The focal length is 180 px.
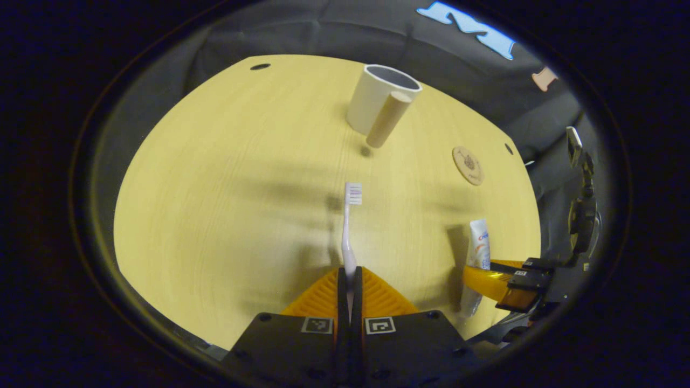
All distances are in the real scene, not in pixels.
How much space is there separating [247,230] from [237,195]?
0.048 meters

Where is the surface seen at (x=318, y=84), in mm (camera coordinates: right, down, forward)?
(-61, -278, 290)

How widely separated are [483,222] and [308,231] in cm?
21.5

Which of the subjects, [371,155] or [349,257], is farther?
[371,155]

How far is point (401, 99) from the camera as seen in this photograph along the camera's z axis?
13.5 cm

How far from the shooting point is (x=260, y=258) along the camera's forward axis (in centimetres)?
14.9

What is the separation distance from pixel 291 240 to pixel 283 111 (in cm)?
22.6

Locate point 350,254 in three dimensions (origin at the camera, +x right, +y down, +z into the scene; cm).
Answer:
(0.3, 5.2, 13.8)

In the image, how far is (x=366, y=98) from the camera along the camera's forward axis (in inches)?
7.43

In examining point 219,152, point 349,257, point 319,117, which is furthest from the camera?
point 319,117

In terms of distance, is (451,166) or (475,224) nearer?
(475,224)

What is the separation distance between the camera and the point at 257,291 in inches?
5.26

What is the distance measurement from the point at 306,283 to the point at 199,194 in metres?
0.173

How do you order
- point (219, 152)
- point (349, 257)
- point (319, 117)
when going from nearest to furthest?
point (349, 257) < point (219, 152) < point (319, 117)

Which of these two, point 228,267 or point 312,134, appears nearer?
point 228,267

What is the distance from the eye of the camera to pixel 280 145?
0.206 meters

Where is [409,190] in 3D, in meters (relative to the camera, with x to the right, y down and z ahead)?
(0.086, -0.014, 0.223)

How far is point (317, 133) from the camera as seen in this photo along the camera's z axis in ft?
0.744

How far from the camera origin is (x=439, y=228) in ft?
0.692

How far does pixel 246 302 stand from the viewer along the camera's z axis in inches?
4.92

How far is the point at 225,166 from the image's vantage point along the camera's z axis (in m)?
0.176

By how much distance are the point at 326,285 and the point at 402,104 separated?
0.616 feet

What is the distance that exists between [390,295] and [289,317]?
6.3 centimetres
